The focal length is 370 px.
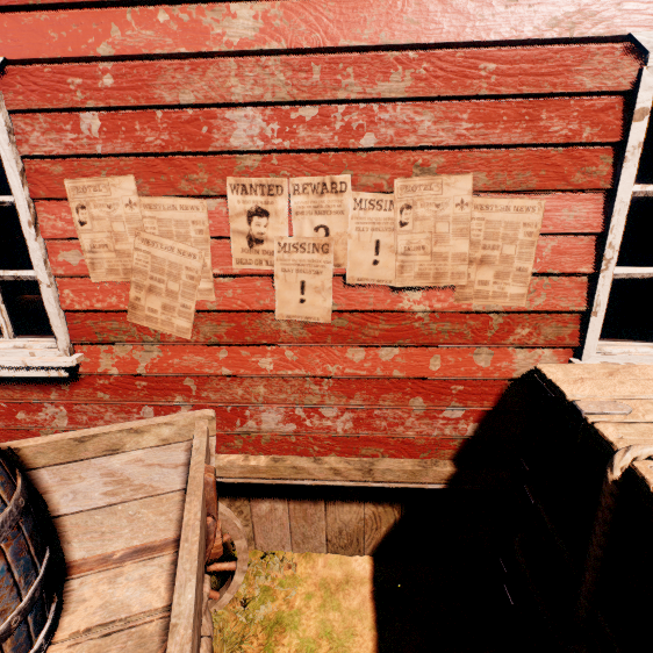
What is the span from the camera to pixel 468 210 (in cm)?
186

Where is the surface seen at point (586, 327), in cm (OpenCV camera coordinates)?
(146, 0, 201)

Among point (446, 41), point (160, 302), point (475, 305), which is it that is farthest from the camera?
point (160, 302)

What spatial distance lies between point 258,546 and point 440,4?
3648 mm

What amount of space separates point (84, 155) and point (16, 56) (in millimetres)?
499

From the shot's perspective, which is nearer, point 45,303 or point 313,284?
point 313,284

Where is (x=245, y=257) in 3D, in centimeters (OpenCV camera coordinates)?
(-44, -38, 208)

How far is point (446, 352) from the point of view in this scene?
2181 mm

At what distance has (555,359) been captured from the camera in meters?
2.12

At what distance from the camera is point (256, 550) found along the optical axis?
304 cm

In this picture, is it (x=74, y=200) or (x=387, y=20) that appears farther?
(x=74, y=200)

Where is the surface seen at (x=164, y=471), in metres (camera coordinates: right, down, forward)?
(-0.83, 0.75, 1.98)

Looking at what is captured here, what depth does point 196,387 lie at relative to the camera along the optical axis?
2431mm

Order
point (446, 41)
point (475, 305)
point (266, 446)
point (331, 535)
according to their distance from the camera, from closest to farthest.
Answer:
point (446, 41) → point (475, 305) → point (266, 446) → point (331, 535)

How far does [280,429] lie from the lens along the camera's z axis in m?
2.47

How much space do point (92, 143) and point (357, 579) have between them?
129 inches

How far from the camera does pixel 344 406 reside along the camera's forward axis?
2.36m

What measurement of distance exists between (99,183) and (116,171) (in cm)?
12

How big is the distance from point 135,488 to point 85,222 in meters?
1.45

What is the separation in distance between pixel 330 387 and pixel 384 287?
0.72 m

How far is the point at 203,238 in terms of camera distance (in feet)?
6.79

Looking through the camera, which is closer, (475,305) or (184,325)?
(475,305)

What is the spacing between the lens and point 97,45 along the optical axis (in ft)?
5.90
